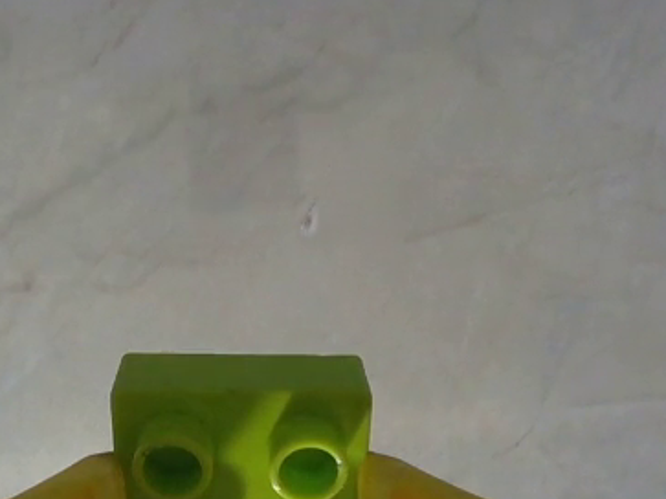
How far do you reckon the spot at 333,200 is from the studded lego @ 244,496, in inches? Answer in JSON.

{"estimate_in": 5.8}

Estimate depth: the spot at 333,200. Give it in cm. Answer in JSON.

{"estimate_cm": 22.8}

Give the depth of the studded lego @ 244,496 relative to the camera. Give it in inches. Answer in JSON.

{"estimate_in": 3.5}

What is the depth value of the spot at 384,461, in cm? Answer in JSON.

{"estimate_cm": 9.0}

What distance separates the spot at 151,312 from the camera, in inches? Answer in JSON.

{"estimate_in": 8.6}

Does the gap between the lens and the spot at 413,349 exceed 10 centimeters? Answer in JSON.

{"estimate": true}

